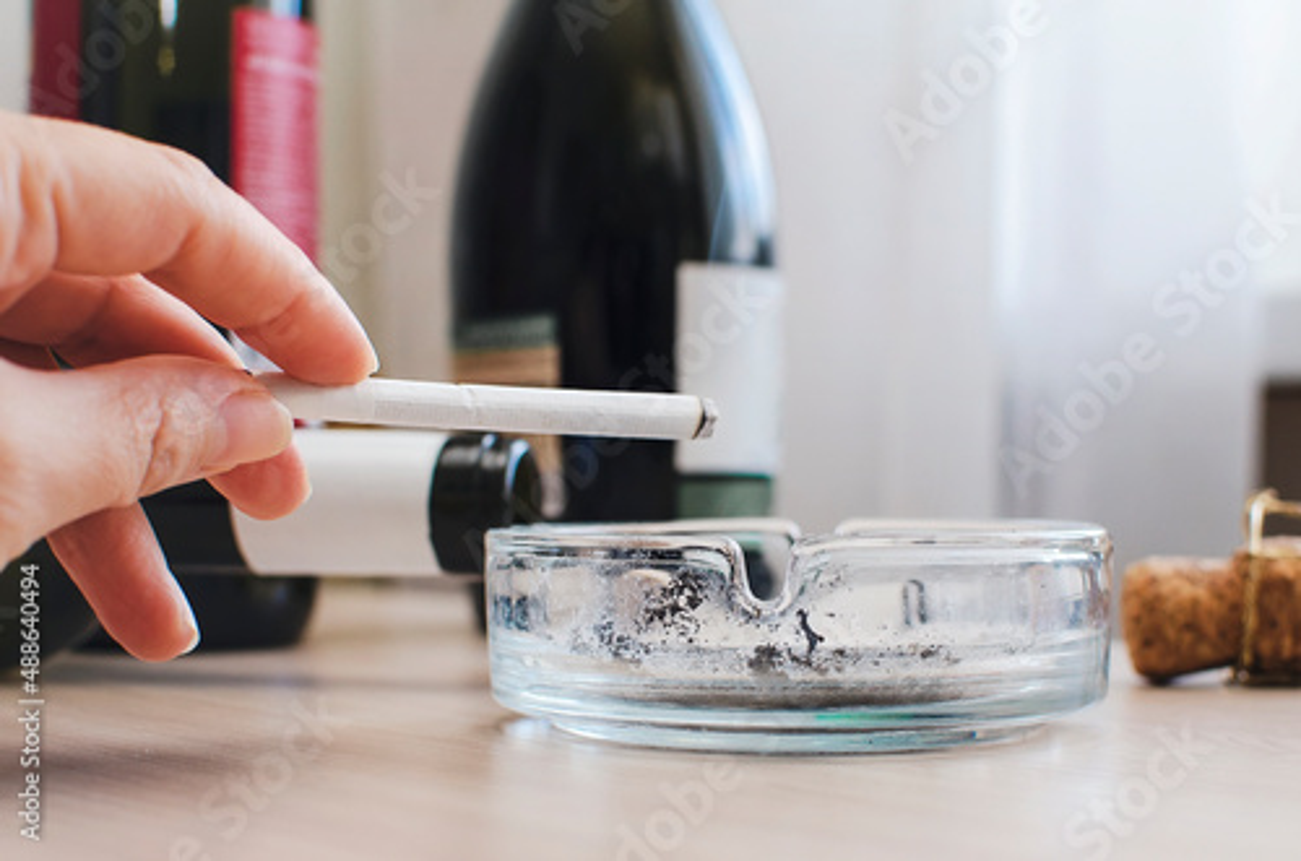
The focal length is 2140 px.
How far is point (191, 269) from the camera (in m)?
0.315
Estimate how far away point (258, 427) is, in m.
0.322
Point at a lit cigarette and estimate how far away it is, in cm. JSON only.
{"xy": [498, 407], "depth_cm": 33.4}
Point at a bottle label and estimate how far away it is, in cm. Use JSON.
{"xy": [277, 120], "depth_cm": 53.3}
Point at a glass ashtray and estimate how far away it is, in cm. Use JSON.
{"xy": [800, 630], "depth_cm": 34.3}
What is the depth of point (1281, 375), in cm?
61.5
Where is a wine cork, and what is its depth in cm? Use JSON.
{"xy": [1182, 615], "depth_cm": 42.0}
